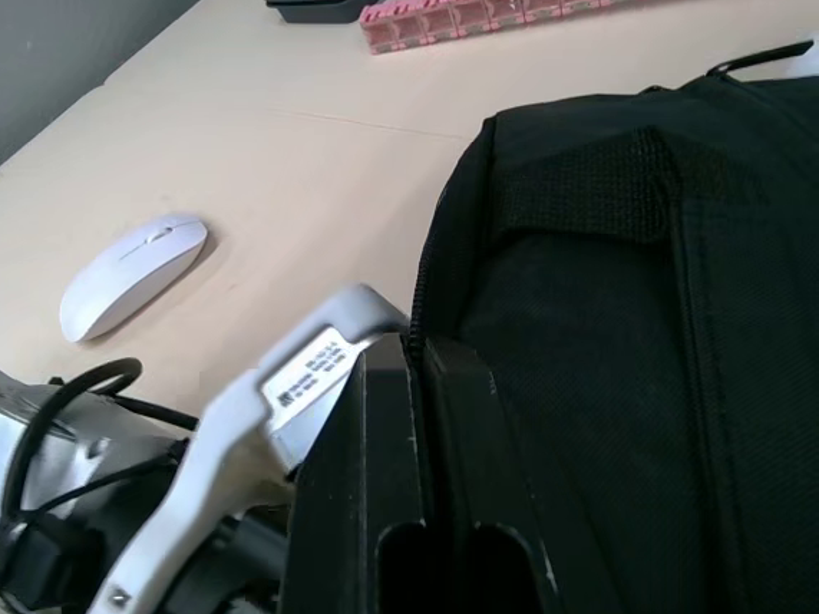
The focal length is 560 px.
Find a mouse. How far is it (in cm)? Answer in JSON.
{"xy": [138, 267], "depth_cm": 35.3}
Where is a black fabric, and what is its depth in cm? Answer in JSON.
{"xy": [623, 248], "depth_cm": 12.2}
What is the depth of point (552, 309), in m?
0.120
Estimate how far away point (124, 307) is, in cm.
34.8
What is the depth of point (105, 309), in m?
0.344
